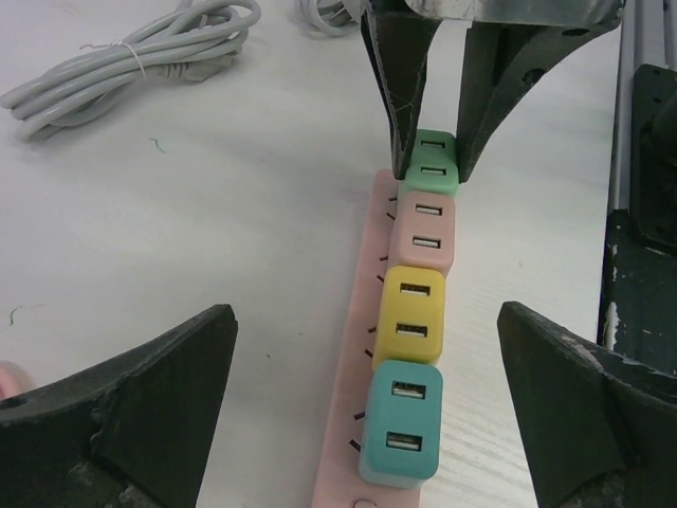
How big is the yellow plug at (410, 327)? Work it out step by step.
True span ≈ 3.9 cm
Edge pixels: (406, 361), (419, 268)
Span in the image = √((419 − 406)² + (361 − 268)²) = 94 px
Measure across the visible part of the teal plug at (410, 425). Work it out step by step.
True span ≈ 2.6 cm
Edge pixels: (365, 419), (440, 430)
Span in the image = √((440 − 365)² + (430 − 419)²) = 76 px
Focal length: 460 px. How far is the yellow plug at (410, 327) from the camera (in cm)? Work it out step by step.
Distance from the camera = focal length × true span / span in the image = 460 × 3.9 / 94 = 19.1 cm
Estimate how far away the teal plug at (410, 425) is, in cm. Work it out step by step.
Distance from the camera = focal length × true span / span in the image = 460 × 2.6 / 76 = 15.7 cm
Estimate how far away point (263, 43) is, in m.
0.38
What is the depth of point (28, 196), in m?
0.28
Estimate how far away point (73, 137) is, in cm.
30.7
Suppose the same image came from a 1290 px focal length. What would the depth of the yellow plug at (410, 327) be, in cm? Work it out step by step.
Distance from the camera = focal length × true span / span in the image = 1290 × 3.9 / 94 = 53.5 cm
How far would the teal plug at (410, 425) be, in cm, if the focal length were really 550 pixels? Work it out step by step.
Distance from the camera = focal length × true span / span in the image = 550 × 2.6 / 76 = 18.8 cm
